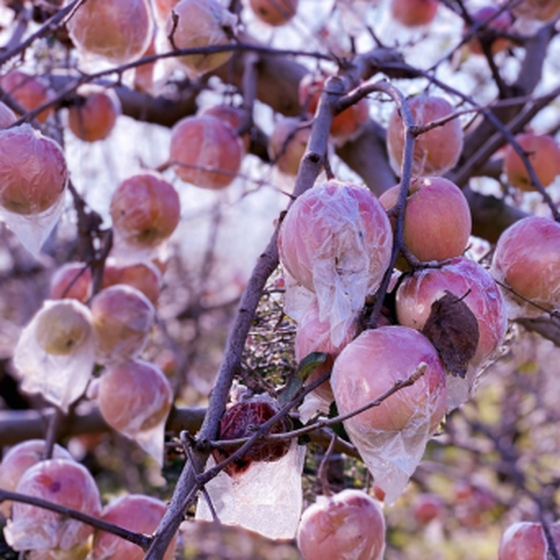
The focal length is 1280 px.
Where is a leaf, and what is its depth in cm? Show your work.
Pixel: (452, 333)
Edges: (446, 292), (460, 375)
Size in pixels = √((460 - 446)² + (375 - 292)²) = 84 px
True size ≈ 5.7 cm
Distance = focal length × true size / size in pixels = 1280 × 5.7 / 84 = 86.9 cm
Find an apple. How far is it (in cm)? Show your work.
Pixel: (382, 375)
Edges: (334, 364), (446, 397)
Size in pixels = √((446 - 334)² + (397 - 364)²) = 117 px
True size ≈ 7.6 cm
Distance = focal length × true size / size in pixels = 1280 × 7.6 / 117 = 83.1 cm
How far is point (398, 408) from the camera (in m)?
0.835
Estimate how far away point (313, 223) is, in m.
0.874
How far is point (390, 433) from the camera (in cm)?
85.5
